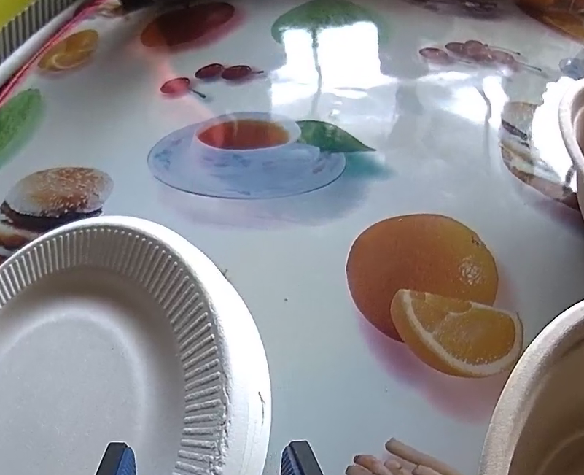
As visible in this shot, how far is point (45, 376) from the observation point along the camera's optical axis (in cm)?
16.4

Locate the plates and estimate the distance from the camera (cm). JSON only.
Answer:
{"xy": [74, 383], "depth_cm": 16.0}

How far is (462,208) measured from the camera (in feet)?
0.662

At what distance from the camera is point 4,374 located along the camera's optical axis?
170 mm

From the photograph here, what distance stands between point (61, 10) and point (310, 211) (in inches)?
19.76

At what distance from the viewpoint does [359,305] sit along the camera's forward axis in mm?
178

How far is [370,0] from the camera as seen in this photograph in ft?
1.117

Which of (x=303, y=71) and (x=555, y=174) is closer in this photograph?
(x=555, y=174)

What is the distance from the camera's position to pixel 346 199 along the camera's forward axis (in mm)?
212

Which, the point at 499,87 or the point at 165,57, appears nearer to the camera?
the point at 499,87

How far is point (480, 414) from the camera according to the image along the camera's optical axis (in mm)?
146

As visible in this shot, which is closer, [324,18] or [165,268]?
[165,268]

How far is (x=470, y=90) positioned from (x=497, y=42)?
0.081 m

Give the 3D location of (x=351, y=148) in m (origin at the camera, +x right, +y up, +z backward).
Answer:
(0.031, 0.047, -0.232)

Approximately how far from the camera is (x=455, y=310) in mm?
172

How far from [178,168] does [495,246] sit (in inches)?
6.49

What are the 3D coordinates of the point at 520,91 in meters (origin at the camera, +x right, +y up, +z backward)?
(0.149, 0.100, -0.253)

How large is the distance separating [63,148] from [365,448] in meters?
0.262
